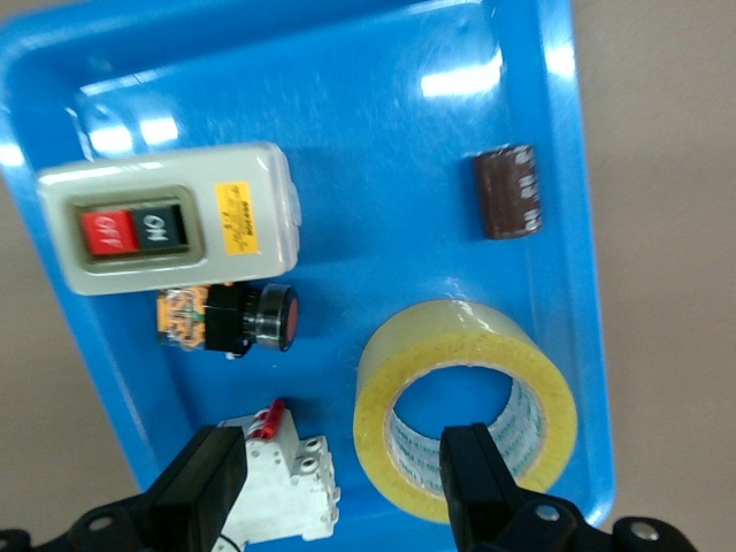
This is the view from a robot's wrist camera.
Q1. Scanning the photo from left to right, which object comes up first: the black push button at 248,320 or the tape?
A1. the black push button

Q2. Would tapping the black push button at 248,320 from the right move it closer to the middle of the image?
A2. no

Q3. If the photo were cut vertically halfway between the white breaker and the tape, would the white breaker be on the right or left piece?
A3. left

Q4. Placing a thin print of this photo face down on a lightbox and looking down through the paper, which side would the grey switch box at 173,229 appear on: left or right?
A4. right

